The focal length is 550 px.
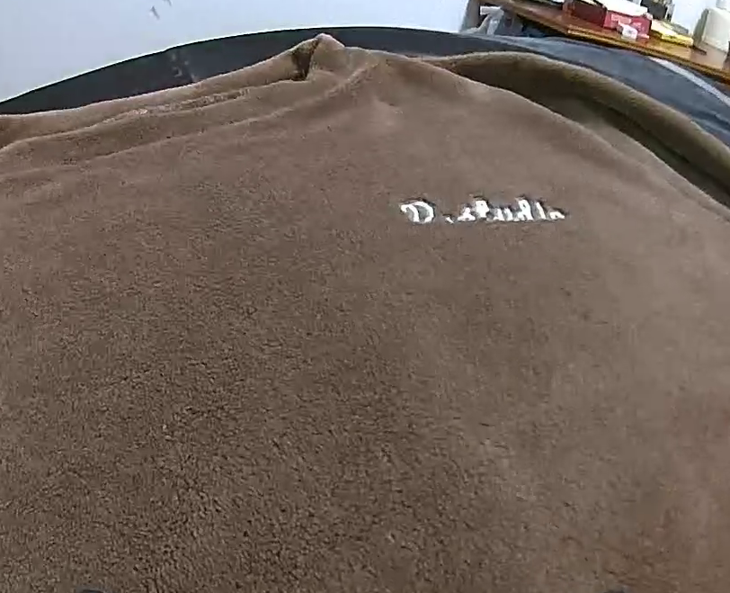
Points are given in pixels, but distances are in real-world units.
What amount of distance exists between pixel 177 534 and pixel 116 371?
0.06 metres

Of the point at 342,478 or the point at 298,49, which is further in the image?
the point at 298,49

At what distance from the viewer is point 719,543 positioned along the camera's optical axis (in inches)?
4.43

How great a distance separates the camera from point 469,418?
136 millimetres

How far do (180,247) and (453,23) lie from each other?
1643 mm

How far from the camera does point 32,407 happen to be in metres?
0.13

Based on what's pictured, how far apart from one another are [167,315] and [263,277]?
0.03 meters

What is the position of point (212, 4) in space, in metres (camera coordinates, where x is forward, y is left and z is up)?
(1.284, 0.384, 0.797)

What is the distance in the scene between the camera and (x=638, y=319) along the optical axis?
0.17 meters

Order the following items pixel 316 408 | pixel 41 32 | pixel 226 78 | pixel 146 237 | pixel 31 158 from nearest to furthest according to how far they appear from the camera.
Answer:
pixel 316 408, pixel 146 237, pixel 31 158, pixel 226 78, pixel 41 32

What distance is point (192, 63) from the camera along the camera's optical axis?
1.288ft

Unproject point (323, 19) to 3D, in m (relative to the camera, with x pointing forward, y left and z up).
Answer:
(1.424, 0.111, 0.794)

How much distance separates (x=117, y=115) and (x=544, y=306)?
25.0 cm

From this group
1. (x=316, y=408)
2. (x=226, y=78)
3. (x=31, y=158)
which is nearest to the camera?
(x=316, y=408)

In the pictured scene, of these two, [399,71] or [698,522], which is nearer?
[698,522]

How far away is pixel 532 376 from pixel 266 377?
0.07 metres

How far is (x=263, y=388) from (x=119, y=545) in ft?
0.18

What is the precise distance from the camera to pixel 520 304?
0.17 metres

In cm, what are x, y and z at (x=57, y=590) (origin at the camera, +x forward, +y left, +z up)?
(9.5, 6.9, -6.0)

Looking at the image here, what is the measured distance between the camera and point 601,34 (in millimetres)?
1231

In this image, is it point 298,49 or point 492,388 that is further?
point 298,49

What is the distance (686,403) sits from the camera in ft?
0.48

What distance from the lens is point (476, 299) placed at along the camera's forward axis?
17.3 cm
